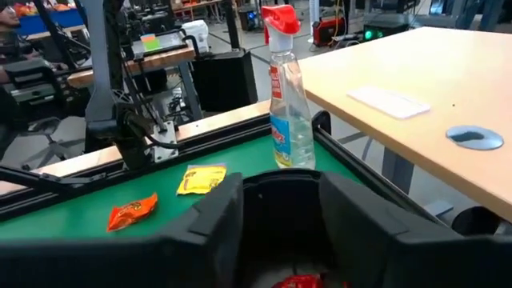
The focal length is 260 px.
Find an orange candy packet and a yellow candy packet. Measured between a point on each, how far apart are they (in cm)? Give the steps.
Orange candy packet: at (126, 214), depth ≈ 42.6 cm
Yellow candy packet: at (203, 177), depth ≈ 49.5 cm
Gap across the image ≈ 12.5 cm
Depth gap = 49.5 - 42.6 = 6.9 cm
Total distance = √(gap across the image² + depth gap²) = √(12.5² + 6.9²) = 14.3 cm
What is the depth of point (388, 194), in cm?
37.1
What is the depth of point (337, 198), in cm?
8.8
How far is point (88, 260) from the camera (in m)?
0.035
